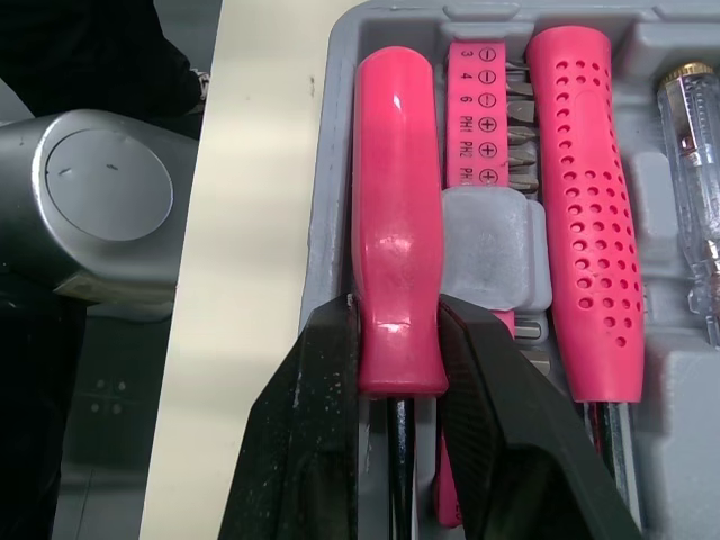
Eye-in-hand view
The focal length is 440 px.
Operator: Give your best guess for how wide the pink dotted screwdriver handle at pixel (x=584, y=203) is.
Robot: 0.021 metres
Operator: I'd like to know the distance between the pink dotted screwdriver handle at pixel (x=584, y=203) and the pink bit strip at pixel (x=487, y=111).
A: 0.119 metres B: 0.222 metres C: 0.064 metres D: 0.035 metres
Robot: D
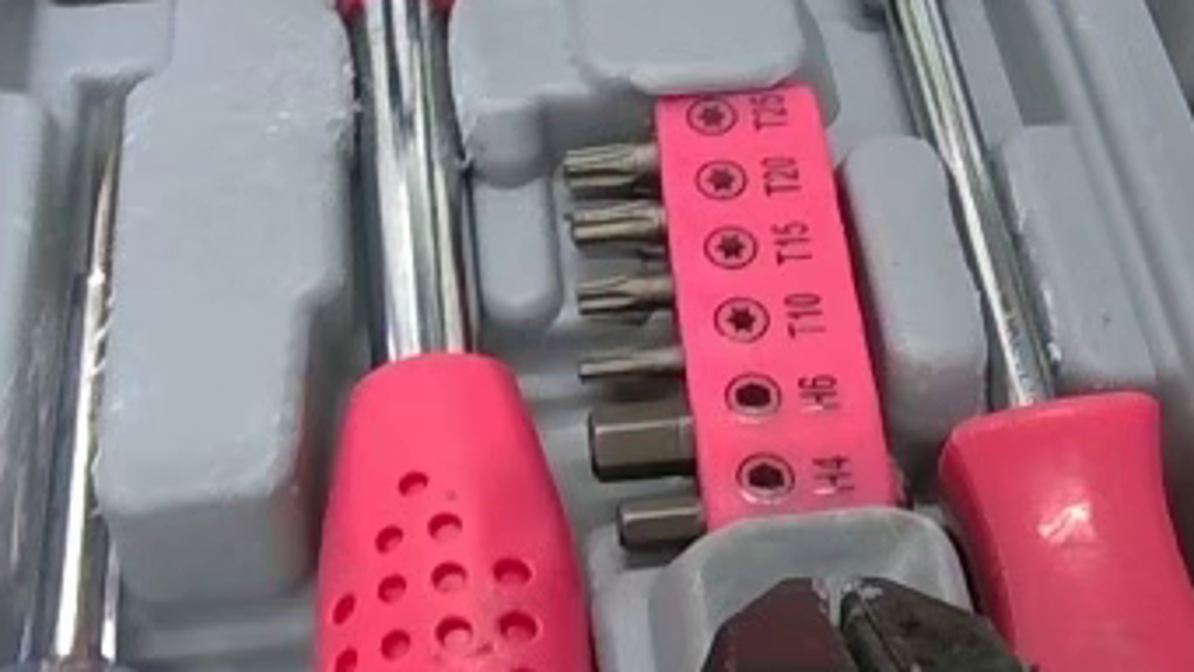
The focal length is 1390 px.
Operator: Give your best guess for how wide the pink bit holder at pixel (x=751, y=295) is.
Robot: 0.015 metres
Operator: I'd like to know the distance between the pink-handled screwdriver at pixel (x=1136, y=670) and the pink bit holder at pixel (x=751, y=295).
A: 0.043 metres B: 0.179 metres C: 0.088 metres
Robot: A
